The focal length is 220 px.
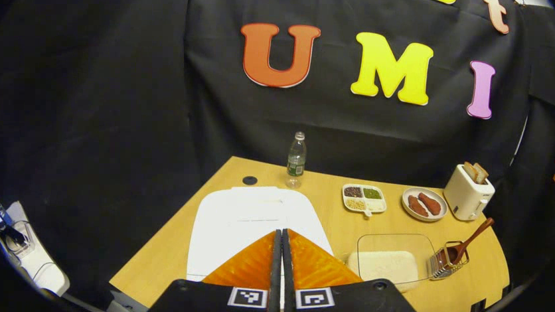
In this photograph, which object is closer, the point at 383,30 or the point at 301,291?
the point at 301,291

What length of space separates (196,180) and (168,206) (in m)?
0.218

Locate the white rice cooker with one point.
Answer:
(253, 224)

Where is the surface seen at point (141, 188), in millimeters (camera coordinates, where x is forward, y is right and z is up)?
(751, -569, -165)

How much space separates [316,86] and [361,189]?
1.503ft

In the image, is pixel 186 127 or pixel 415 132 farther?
pixel 186 127

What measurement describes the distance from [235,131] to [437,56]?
92.8 cm

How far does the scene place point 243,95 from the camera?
80.5cm

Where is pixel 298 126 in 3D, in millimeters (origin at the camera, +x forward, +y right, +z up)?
(827, 83, 132)

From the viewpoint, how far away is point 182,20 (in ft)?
2.081

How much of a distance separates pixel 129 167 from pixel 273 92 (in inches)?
26.29

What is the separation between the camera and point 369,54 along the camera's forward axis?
0.648 metres

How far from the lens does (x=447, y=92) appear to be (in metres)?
0.626

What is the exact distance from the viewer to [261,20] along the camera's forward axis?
652mm

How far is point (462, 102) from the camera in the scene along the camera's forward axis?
60.6 centimetres

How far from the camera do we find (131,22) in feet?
1.516

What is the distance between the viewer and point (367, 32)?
0.607 metres

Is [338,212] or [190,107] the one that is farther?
[190,107]
